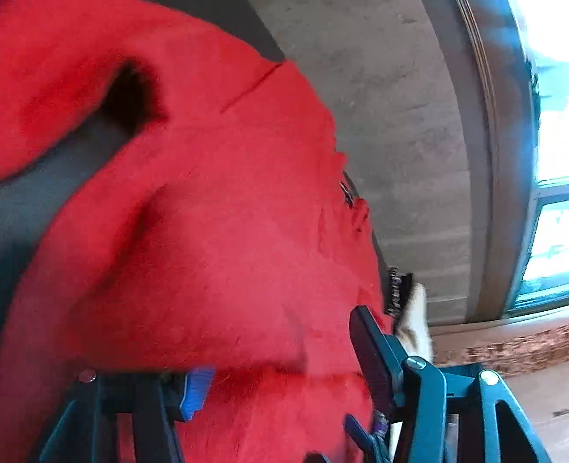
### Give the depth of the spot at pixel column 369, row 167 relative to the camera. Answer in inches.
roughly 20.9 in

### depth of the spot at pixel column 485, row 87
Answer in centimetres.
roughly 32.8 cm

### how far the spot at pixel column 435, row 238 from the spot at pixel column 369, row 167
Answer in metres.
roughly 0.285 m

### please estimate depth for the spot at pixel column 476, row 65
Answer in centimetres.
roughly 30.6 cm

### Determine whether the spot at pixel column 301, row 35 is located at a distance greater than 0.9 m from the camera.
no

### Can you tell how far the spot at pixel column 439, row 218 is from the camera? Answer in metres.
roughly 0.574 m

